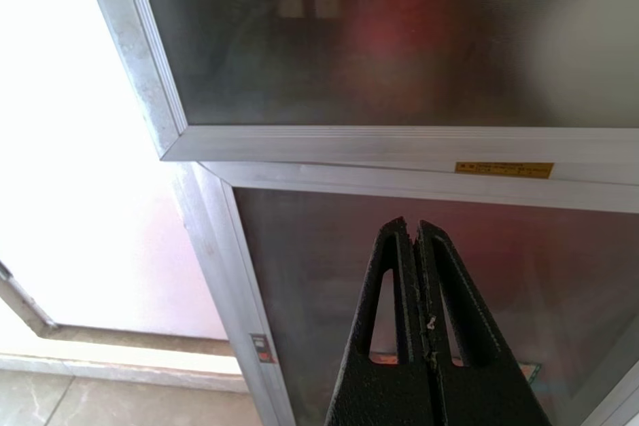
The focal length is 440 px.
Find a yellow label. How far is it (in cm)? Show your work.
Location: (503, 169)
Endpoints: (455, 169), (552, 170)
Apparent size = √((552 - 455)² + (170 - 169)²) = 97 px
Real size ≈ 8.7 cm
Depth = focal length · real size / apparent size = 440 · 8.7 / 97 = 39.5 cm
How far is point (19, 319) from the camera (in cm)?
107.3
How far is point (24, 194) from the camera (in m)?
0.805
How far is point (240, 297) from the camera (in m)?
0.601
